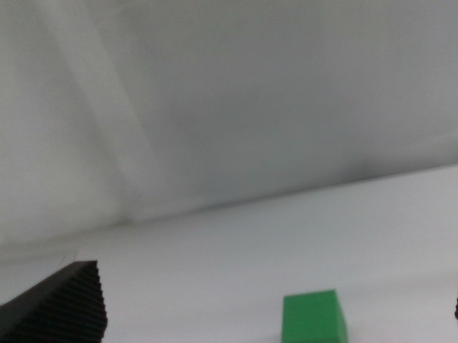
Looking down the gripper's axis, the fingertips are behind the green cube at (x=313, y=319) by 7.8 in.
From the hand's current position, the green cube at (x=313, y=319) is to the right.
